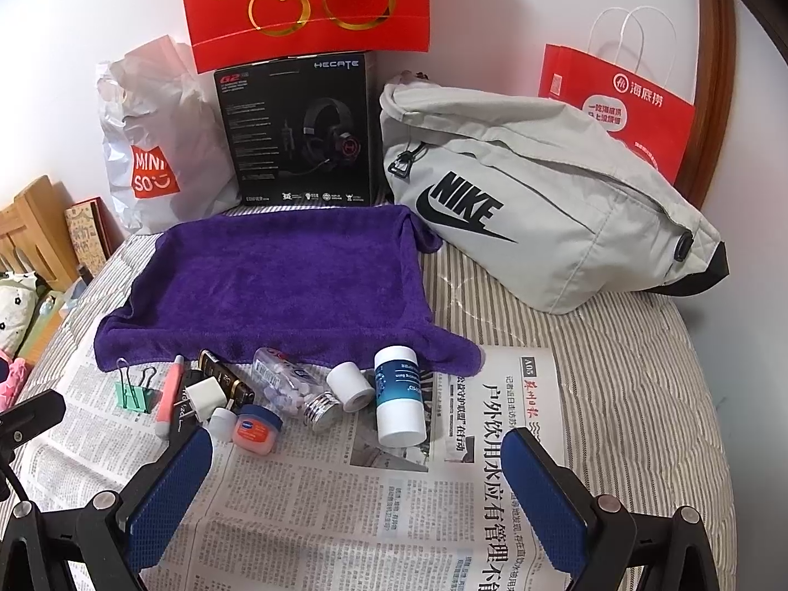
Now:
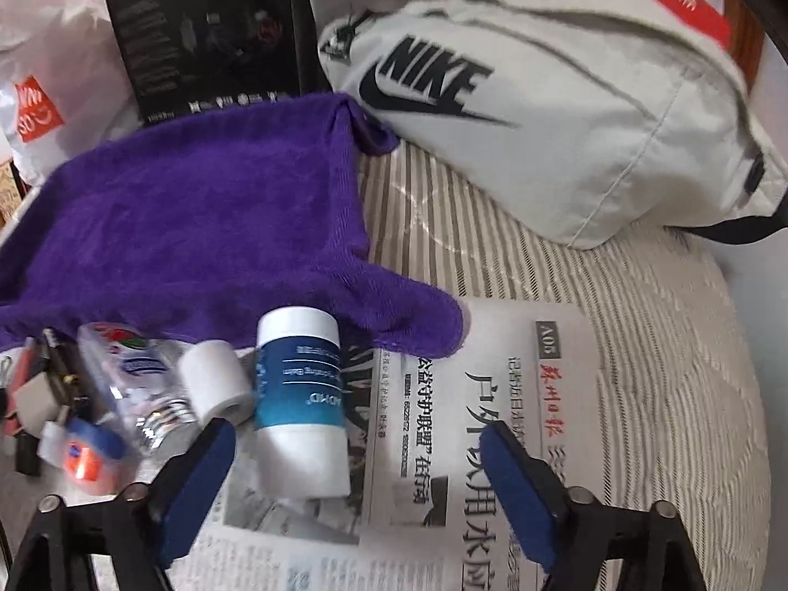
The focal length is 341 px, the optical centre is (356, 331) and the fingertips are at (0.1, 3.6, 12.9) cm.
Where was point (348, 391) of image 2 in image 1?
[422, 391]
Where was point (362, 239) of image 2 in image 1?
[429, 312]
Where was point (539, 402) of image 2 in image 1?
[524, 400]
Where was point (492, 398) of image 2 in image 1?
[497, 397]
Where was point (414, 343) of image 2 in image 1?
[454, 369]
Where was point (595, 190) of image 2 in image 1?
[562, 278]
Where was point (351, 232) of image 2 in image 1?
[423, 309]
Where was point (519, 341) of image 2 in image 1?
[512, 368]
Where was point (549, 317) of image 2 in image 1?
[529, 355]
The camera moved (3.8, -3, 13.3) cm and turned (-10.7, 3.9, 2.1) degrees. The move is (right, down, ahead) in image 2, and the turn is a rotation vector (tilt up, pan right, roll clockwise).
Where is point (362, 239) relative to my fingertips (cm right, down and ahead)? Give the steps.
Match in image 1: (429, 312)
Lens distortion: small
With the camera's turn undone = (429, 312) rotated by (10.7, -3.9, -2.1) degrees = (405, 245)
Shift in x = 405 - 362 = 43 px
Pixels from centre = 405 - 356 = 49 px
Depth = (focal length · move right - pixels from centre · move ahead) / shift = (341 · 3.8 - 49 · 13.3) / 43 = (1295.8 - 651.7) / 43 = 644.1 / 43 = 15.0 cm
Right of the camera = (x - centre x) · depth / focal length = (362 - 356) · 15.0 / 341 = 0.3 cm
Down from the camera = (y - centre y) · depth / focal length = (239 - 331) · 15.0 / 341 = -4.0 cm
Offset = (right, down, depth) - fingertips = (0.3, -4.0, 15.0) - (0.1, 3.6, 12.9) = (0.2, -7.6, 2.1) cm
Between the fingers? no
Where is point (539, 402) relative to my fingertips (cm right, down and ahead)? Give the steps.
Match in image 1: (524, 400)
Lens distortion: large, but it mostly cancels out here
With the camera's turn undone = (524, 400) rotated by (10.7, -3.9, -2.1) degrees = (494, 329)
Shift in y = 329 - 402 = -73 px
Pixels from centre = 329 - 331 = -2 px
Depth = (focal length · move down - pixels from centre · move ahead) / shift = (341 · (-3) - (-2) · 13.3) / (-73) = (-1023 - (-26.6)) / (-73) = -996.4 / (-73) = 13.6 cm
Right of the camera ≈ 8.3 cm
Down from the camera ≈ 3.2 cm
Offset = (right, down, depth) - fingertips = (8.3, 3.2, 13.6) - (0.1, 3.6, 12.9) = (8.2, -0.4, 0.7) cm
Between the fingers? no
